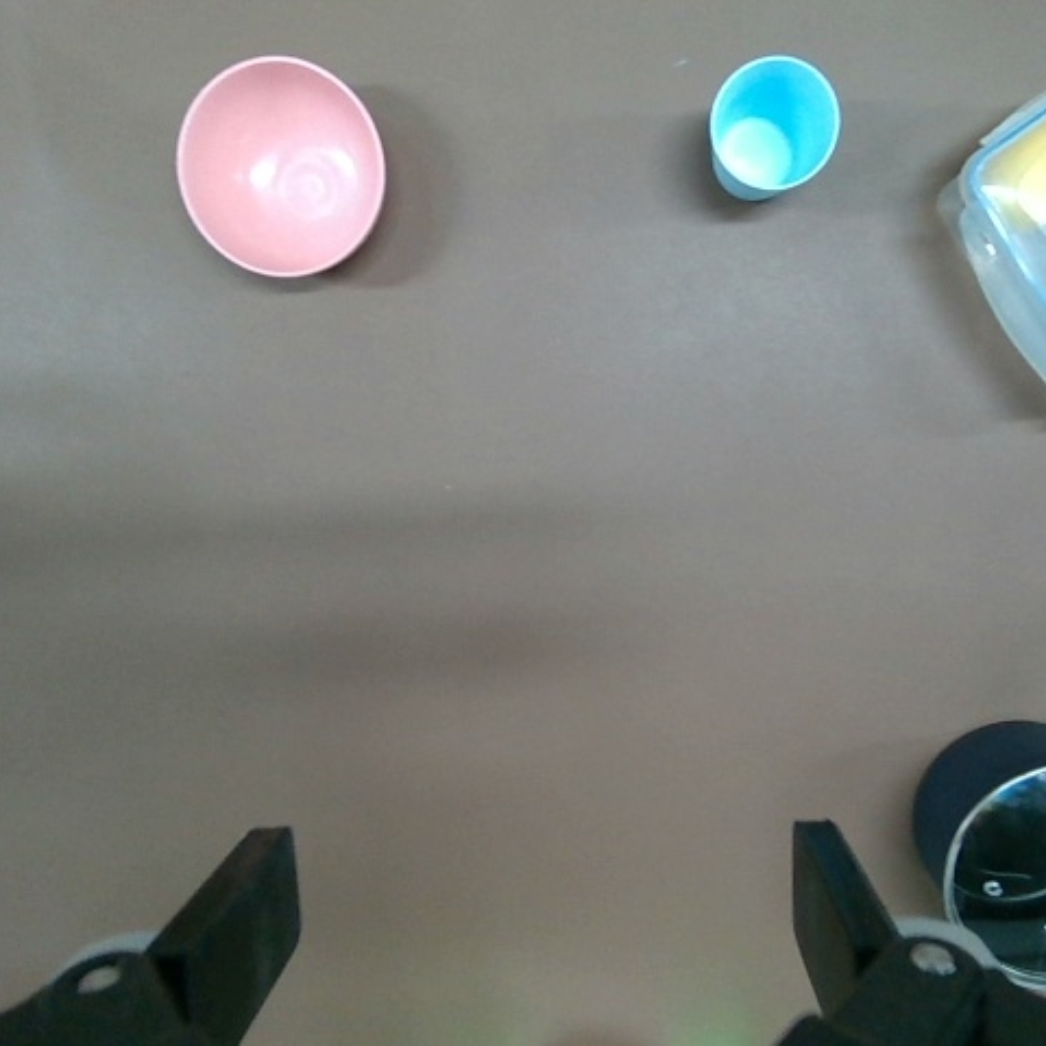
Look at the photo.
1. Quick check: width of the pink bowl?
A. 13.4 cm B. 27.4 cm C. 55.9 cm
A
